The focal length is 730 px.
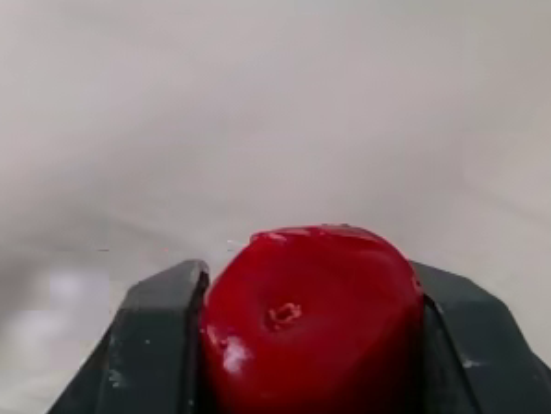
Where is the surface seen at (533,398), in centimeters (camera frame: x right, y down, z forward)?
(2.3, 1.7, 6.5)

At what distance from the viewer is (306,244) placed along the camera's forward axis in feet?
0.27

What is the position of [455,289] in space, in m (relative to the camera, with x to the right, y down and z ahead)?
(0.020, 0.009, 0.082)

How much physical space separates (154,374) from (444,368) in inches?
1.12

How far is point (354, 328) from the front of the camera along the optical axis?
75mm

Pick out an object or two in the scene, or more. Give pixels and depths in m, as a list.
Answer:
- cherry (302,353): 0.073 m

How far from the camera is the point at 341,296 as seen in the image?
77 mm

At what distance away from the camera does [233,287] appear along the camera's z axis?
7.9 centimetres

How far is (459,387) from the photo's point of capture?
68 millimetres

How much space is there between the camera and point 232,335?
2.93 inches

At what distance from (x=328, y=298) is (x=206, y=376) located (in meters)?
0.01

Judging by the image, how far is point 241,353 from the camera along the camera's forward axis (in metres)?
0.07

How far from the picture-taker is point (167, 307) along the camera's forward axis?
0.248 ft
